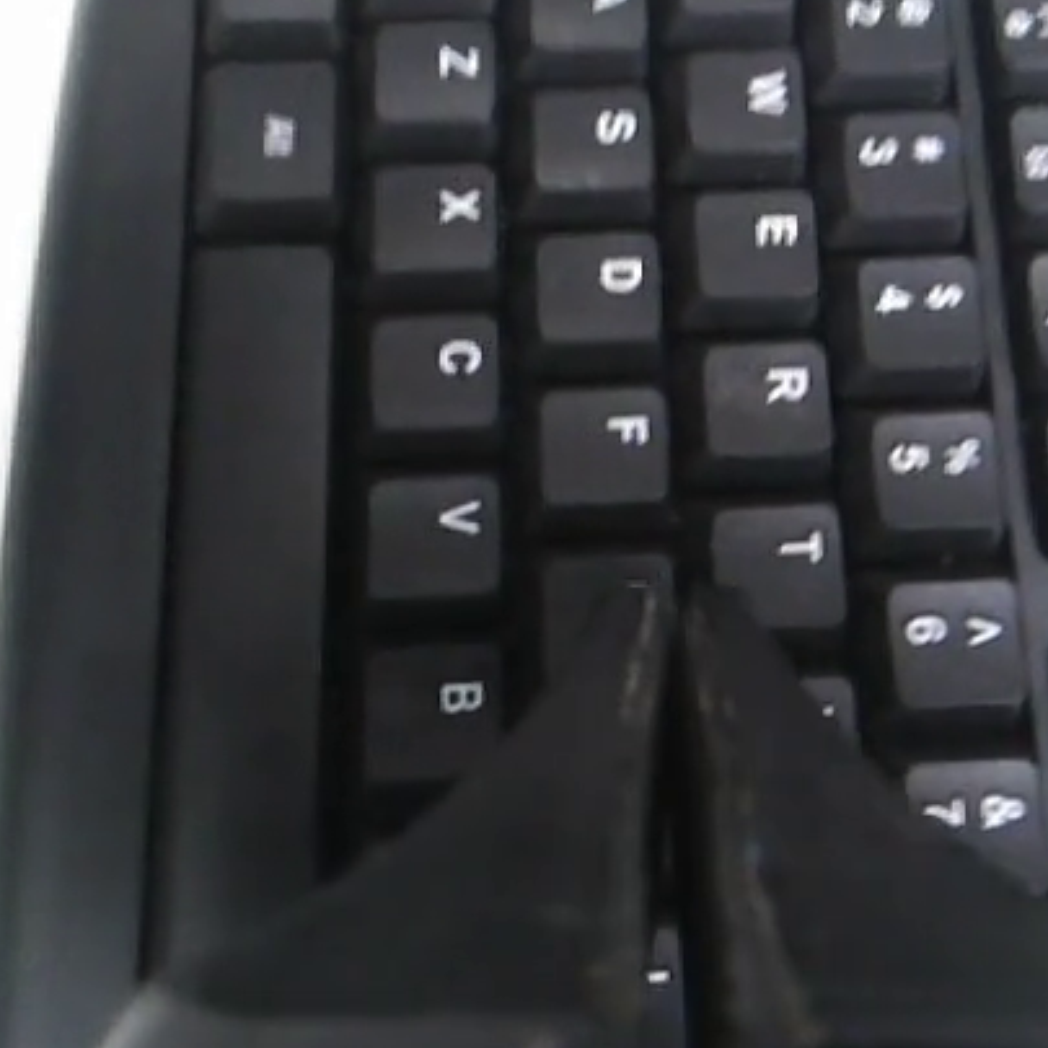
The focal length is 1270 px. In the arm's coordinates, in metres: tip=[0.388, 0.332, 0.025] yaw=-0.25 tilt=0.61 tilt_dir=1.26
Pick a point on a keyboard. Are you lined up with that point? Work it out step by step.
Keyboard: at (567, 208)
Spot straight below the gripper: (659, 743)
Offset right in the picture: about -0.012 m
Offset up in the picture: about 0.062 m
Picture right, in the arm's axes = (cos(yaw), sin(yaw)) = (cos(-0.25), sin(-0.25)) = (0.969, -0.247)
Picture up, in the arm's axes = (-sin(yaw), cos(yaw)) = (0.247, 0.969)
Move = offset right * picture right + offset up * picture up = -0.012 * (0.969, -0.247) + 0.062 * (0.247, 0.969) = (0.004, 0.063) m
Target = tip + move = (0.388, 0.332) + (0.004, 0.063) = (0.392, 0.395) m
Length of the move = sqrt(0.004^2 + 0.063^2) = 0.063 m
Lined up (within 0.02 m)? 0.063 >= 0.02, so no
